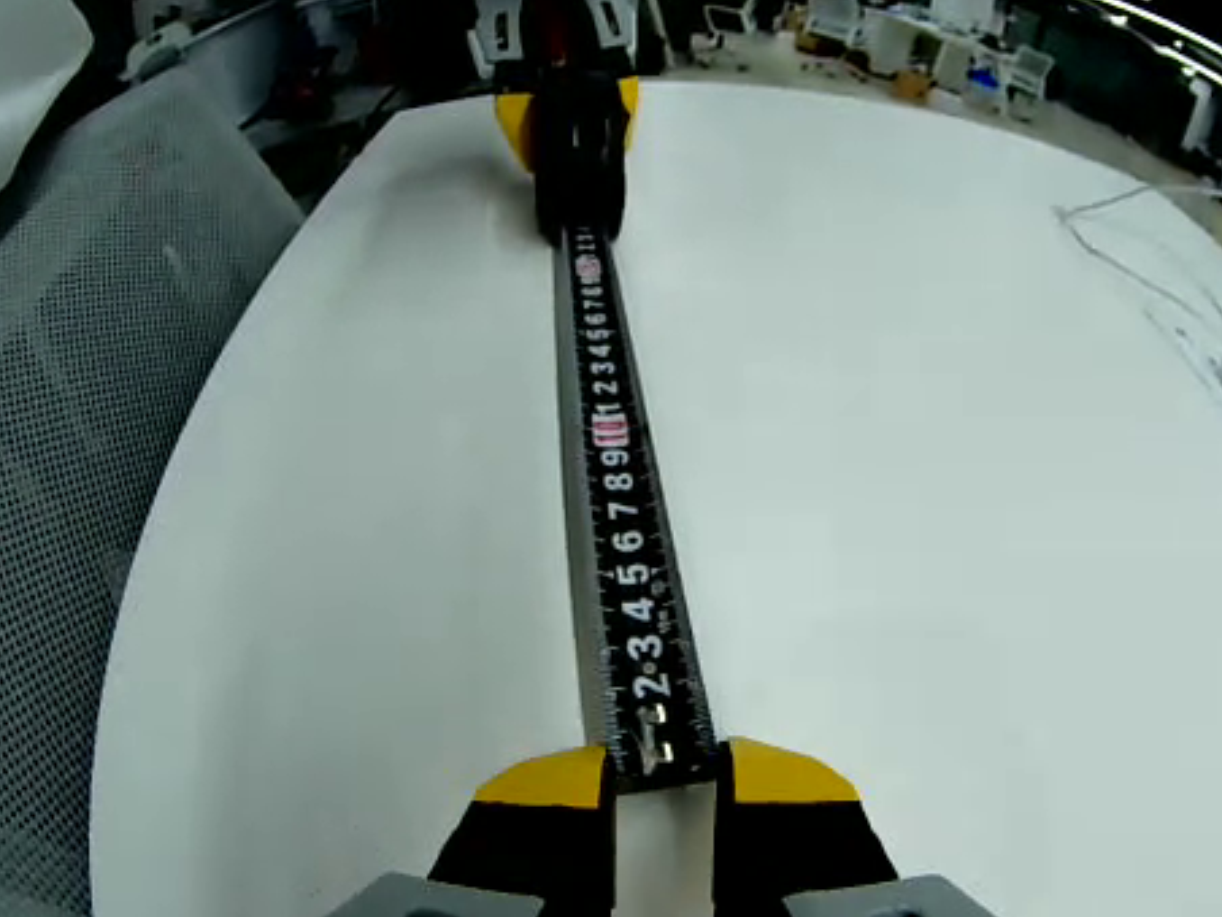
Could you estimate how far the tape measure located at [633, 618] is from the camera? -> 14.0 cm
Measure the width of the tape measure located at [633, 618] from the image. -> 2.8 cm
